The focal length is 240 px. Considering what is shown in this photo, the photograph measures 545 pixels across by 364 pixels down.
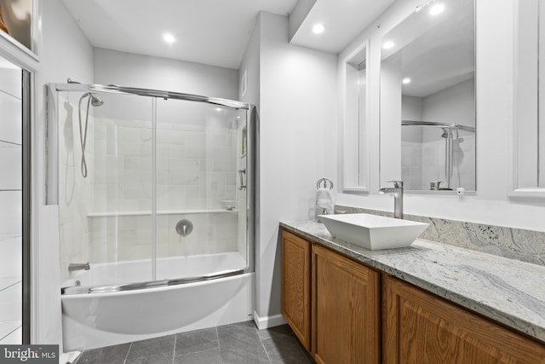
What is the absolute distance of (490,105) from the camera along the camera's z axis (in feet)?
3.61

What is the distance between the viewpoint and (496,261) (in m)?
0.97

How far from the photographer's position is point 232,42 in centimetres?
246

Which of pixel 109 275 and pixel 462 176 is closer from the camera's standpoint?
pixel 462 176

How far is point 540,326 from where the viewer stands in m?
0.50

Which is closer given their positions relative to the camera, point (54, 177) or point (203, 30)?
point (54, 177)

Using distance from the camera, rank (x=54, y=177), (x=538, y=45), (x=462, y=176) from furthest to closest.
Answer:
(x=54, y=177) → (x=462, y=176) → (x=538, y=45)

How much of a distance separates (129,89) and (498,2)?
223 centimetres

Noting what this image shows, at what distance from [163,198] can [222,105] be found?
3.10ft

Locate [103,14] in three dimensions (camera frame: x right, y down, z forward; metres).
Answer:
(-1.46, -1.44, 2.05)

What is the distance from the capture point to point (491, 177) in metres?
1.10

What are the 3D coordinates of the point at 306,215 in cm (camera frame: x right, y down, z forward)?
(30, 29, 209)

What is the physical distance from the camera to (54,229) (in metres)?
1.59

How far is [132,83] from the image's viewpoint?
2.67 m

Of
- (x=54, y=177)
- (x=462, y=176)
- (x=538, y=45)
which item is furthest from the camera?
(x=54, y=177)

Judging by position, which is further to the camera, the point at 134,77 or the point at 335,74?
the point at 134,77

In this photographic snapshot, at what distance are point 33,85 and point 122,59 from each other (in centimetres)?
144

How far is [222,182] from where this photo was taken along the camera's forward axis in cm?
213

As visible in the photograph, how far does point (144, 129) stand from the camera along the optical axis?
196cm

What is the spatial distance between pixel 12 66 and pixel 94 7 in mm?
990

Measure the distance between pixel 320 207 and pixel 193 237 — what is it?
114 cm

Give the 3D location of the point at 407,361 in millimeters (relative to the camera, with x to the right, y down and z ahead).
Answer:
(470, 626, 829)

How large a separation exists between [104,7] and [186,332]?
2.71 m
